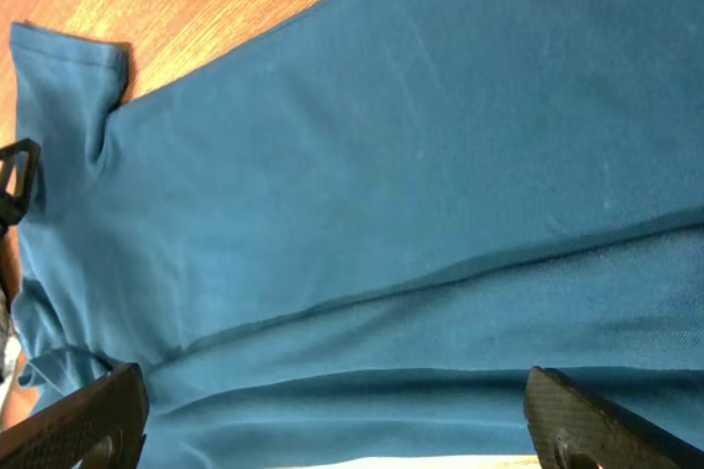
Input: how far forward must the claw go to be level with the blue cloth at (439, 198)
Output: 17.0 cm
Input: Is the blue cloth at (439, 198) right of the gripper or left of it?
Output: right
